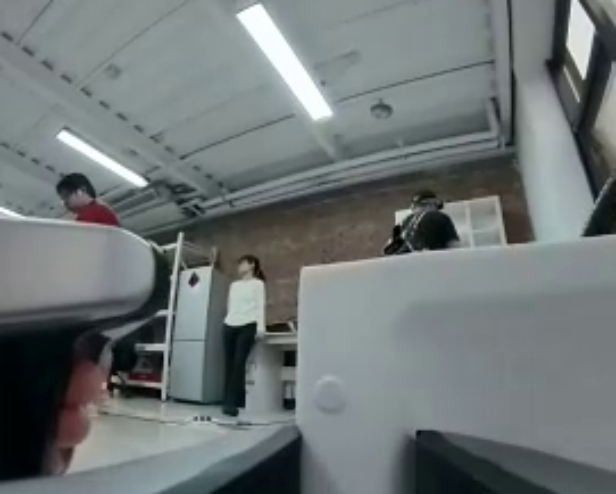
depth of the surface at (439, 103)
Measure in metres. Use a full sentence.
Looking through the camera, the surface at (439, 103) is about 3.07 meters away.
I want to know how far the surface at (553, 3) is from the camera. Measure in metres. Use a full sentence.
The distance between the lens and the surface at (553, 3) is 1.66 meters.
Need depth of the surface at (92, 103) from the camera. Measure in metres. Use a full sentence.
Relative to the camera, the surface at (92, 103) sits at a depth of 3.24 meters.
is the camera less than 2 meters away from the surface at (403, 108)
no
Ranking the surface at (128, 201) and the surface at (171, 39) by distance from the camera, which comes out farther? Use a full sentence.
Out of the surface at (128, 201) and the surface at (171, 39), the one further from the camera is the surface at (128, 201).
